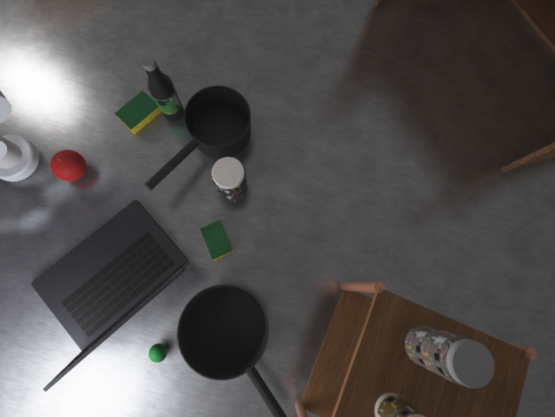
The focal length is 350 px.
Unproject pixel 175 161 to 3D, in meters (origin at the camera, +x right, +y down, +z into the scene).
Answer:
(-0.247, -0.114, 0.842)

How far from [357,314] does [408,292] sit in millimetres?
154

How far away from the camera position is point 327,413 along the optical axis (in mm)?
825

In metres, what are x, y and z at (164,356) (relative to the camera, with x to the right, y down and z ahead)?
(-0.267, 0.349, 0.818)

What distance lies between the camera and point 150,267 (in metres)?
0.878

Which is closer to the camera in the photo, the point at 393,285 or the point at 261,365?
the point at 261,365

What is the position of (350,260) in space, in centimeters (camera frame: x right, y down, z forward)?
(19.4, 13.7, 92.0)

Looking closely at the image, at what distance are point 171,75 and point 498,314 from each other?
1.111 meters

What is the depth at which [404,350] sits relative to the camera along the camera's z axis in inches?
24.07

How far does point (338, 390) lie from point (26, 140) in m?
1.021

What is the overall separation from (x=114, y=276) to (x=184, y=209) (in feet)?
0.782

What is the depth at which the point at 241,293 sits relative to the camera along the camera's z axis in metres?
0.884

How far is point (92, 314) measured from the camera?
2.786 ft

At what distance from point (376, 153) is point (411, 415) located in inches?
26.61

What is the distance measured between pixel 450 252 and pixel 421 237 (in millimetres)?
87

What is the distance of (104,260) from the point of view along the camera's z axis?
0.878 meters

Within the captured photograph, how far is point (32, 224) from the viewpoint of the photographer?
90.0cm

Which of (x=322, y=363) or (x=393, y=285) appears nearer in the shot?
(x=322, y=363)

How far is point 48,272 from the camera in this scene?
0.865 metres

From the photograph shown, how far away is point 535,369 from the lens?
0.884 m
